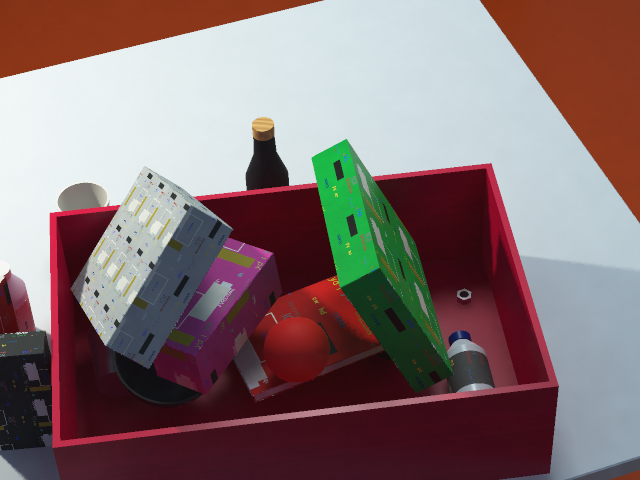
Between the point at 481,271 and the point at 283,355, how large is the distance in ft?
1.319

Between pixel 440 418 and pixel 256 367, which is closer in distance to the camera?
pixel 440 418

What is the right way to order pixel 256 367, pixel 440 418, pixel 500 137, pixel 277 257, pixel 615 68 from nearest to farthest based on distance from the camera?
pixel 440 418
pixel 256 367
pixel 277 257
pixel 500 137
pixel 615 68

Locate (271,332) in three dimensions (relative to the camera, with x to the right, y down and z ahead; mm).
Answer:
(-61, 116, 2058)

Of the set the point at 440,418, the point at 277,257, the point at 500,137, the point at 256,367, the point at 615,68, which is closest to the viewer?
the point at 440,418

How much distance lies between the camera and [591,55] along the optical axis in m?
4.154

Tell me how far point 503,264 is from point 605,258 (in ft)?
0.740

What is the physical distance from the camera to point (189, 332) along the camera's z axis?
79.34 inches

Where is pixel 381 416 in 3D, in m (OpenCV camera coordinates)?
(0.073, 0.209, 1.940)

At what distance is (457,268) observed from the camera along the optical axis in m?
2.318

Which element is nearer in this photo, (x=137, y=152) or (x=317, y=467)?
(x=317, y=467)

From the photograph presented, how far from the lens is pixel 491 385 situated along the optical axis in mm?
2101

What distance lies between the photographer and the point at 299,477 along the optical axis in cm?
200.3

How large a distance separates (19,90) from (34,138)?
0.125 meters

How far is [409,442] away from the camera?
1982 millimetres

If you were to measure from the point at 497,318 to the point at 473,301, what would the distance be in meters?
0.045

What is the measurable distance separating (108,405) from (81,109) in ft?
2.033

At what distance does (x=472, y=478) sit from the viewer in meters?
2.049

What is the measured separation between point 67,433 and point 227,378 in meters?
0.268

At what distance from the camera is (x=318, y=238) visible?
2271 millimetres

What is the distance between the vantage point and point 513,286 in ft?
6.939

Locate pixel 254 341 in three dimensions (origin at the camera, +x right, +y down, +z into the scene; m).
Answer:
(-0.087, 0.134, 2.164)

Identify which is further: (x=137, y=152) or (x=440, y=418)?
(x=137, y=152)
